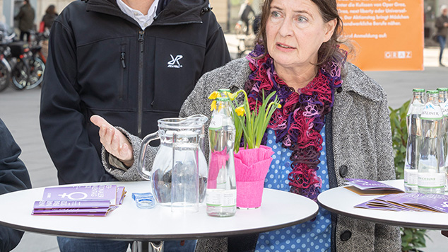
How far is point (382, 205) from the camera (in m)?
2.56
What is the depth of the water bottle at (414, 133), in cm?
292.6
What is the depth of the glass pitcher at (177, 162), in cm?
246.5
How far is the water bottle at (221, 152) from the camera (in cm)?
243.4
